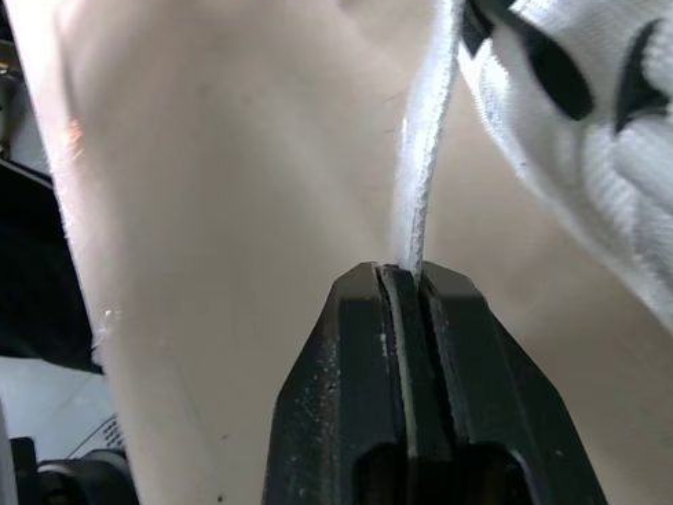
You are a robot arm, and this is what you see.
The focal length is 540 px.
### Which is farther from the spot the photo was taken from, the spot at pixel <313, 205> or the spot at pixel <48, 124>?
spot at pixel <48, 124>

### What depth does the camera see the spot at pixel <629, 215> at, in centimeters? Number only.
7.7

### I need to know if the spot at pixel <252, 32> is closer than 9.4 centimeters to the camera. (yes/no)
no

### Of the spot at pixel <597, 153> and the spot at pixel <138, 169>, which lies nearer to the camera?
spot at pixel <597, 153>

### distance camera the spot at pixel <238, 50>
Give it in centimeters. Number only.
19.4

